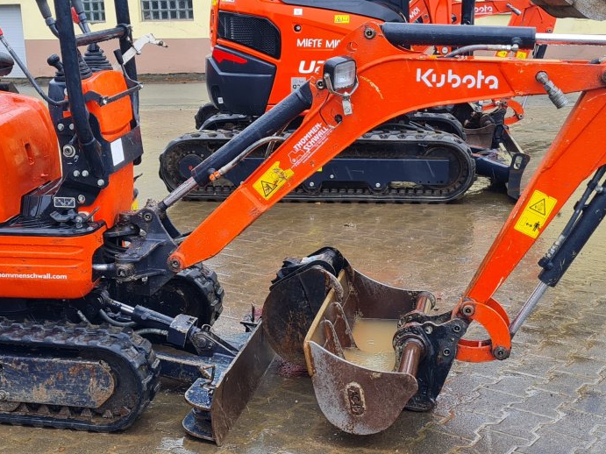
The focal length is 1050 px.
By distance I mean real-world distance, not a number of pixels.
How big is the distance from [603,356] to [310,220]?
368cm

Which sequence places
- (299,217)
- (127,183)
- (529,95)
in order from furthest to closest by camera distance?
(299,217), (127,183), (529,95)

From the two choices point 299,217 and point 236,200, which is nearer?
point 236,200

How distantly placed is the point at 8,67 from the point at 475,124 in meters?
6.66

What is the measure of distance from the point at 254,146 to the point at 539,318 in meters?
2.31

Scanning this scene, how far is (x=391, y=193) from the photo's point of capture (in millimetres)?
9643

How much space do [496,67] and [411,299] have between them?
156 cm

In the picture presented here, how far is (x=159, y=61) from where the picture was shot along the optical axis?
22.7 metres

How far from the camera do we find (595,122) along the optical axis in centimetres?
451

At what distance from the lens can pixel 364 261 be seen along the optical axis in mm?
7615

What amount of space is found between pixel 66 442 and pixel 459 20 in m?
7.12

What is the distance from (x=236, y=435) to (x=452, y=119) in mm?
5875

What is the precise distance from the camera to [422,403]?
4.91m

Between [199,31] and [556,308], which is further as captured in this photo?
[199,31]

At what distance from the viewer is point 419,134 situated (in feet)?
31.5

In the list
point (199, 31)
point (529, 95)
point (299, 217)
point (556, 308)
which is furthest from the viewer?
point (199, 31)

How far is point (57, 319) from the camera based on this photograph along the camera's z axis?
5160 mm

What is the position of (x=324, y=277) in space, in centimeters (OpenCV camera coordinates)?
(11, 25, 531)

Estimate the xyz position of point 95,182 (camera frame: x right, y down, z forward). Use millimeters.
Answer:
(-981, -209, 4924)

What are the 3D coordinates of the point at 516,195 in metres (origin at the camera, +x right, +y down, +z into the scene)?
(1.89, -0.28, 9.50)

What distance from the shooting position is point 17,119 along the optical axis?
5.14 m

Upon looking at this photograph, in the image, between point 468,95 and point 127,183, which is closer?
point 468,95

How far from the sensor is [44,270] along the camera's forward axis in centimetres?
485
